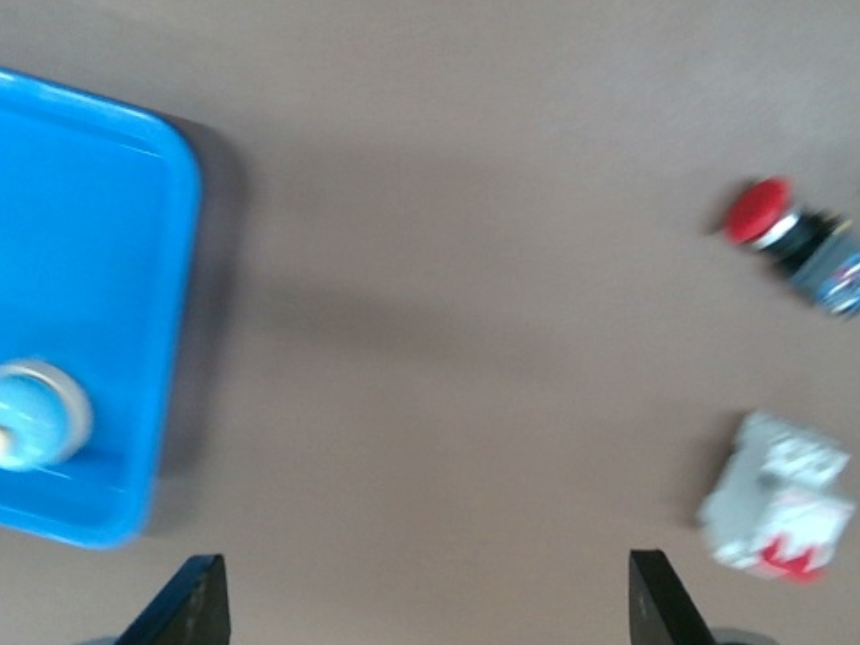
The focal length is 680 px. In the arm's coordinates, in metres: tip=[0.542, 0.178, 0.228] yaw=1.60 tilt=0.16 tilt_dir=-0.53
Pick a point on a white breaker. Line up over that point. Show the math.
White breaker: pixel (778, 501)
Spot straight below the gripper: (483, 321)
Gap right in the image ≈ 0.150 m
Gap up in the image ≈ -0.076 m
Image right, in the arm's axes = (cos(yaw), sin(yaw)) = (cos(1.60), sin(1.60)) = (-0.029, 1.000)
Image up, in the arm's axes = (-sin(yaw), cos(yaw)) = (-1.000, -0.029)
Move = gap right × image right + gap up × image up = 0.150 × (-0.029, 1.000) + (-0.076) × (-1.000, -0.029) = (0.072, 0.152) m
Goal = tip + move = (0.542, 0.178) + (0.072, 0.152) = (0.614, 0.330) m
Length of the move = √(0.072² + 0.152²) = 0.168 m
Already lined up (within 0.02 m)? 0.168 ≥ 0.02, so no
